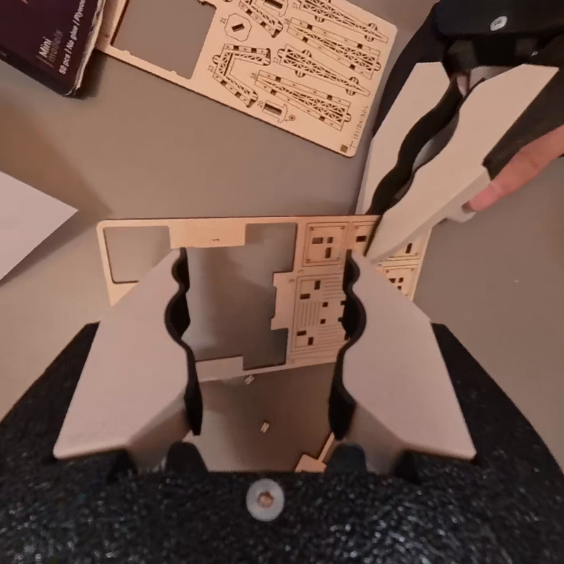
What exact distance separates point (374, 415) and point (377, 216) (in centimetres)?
11.8

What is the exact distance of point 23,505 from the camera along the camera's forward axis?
0.051 metres

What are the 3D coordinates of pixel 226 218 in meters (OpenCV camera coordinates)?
(-0.025, -0.028, 0.138)

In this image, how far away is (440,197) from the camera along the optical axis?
0.145 metres

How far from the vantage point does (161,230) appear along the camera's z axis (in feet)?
0.579

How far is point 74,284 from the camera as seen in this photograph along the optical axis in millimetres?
175

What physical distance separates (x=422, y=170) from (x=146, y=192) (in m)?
0.148

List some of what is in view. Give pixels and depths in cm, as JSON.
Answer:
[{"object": "partly emptied wooden sheet", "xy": [319, 308], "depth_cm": 17.3}, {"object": "grey table", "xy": [156, 159], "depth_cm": 18.3}]

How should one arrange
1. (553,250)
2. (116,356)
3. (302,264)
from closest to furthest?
(116,356) < (302,264) < (553,250)

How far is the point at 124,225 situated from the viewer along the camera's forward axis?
0.147m

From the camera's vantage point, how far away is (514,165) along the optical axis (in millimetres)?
156

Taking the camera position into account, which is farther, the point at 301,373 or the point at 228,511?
the point at 301,373

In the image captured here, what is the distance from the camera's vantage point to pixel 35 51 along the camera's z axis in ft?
0.483

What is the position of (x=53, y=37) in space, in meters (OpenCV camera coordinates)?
(-0.114, -0.122, 0.151)

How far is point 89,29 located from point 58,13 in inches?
0.57

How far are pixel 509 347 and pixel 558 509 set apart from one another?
20.7 centimetres

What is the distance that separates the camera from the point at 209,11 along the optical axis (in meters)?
0.188
